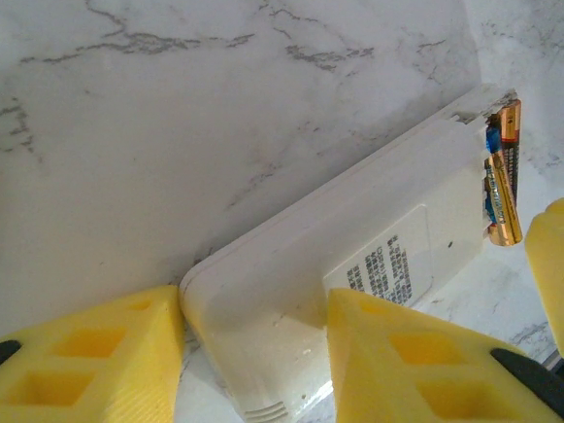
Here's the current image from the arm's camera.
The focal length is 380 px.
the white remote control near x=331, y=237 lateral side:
Right
